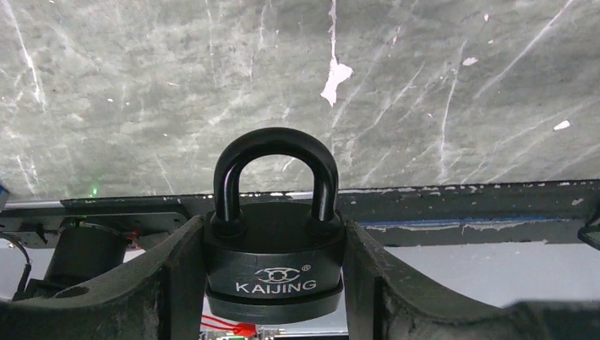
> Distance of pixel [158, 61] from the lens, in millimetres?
~223 mm
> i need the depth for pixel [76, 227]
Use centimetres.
~34.1 cm
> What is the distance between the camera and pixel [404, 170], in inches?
~12.4 in
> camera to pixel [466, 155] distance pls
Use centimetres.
~29.9 cm
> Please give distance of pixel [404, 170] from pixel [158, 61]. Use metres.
~0.209 m
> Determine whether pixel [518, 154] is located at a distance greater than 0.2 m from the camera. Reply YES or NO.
YES
